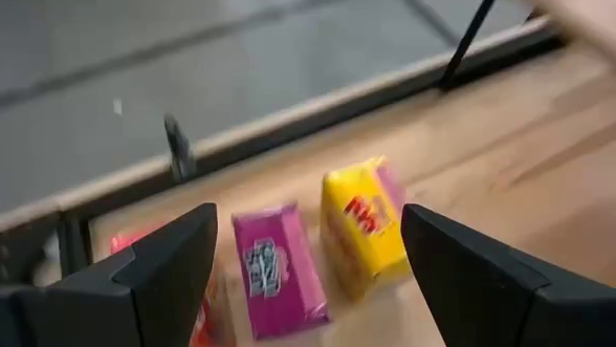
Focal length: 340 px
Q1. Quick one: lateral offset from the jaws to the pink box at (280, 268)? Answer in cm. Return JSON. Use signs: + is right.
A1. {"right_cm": -1.2}

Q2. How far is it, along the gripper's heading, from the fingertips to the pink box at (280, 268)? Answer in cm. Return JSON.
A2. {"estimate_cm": 5.6}

